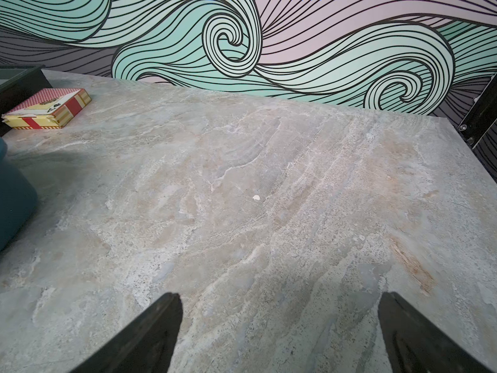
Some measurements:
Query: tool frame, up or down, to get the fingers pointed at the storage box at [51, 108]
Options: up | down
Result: up
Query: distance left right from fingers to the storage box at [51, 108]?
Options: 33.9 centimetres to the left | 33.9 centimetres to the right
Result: 33.9 centimetres to the left
